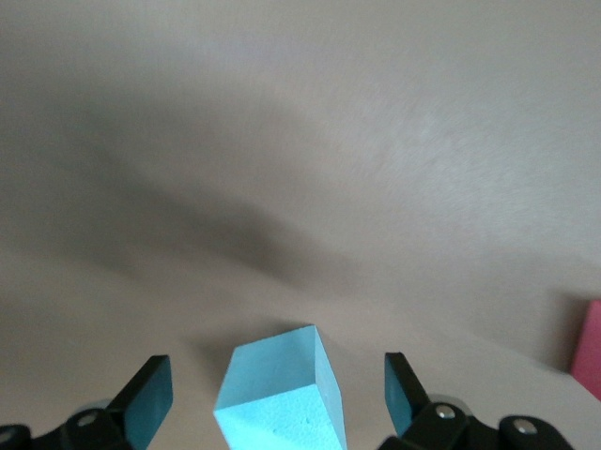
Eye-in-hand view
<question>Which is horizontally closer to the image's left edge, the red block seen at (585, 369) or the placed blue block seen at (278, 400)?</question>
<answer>the placed blue block</answer>
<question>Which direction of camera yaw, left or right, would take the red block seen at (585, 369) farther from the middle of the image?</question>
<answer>left</answer>
